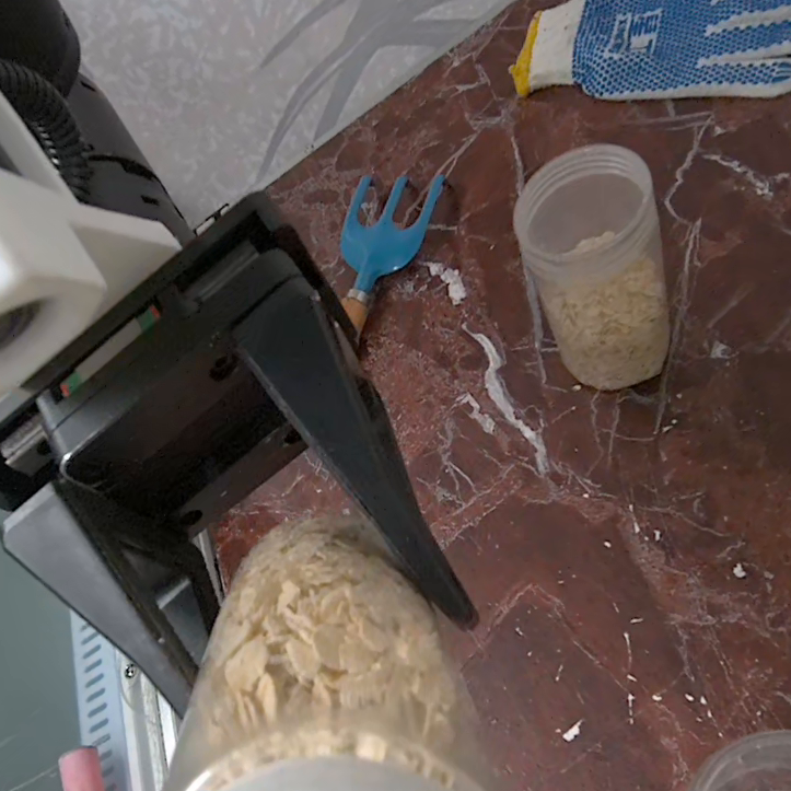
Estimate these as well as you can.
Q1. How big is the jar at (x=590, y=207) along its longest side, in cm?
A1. 12.6 cm

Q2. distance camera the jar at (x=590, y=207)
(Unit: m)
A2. 0.369 m

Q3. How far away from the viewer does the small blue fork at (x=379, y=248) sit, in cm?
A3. 55.6 cm

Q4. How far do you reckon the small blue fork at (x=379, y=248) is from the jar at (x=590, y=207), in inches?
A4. 8.4 in

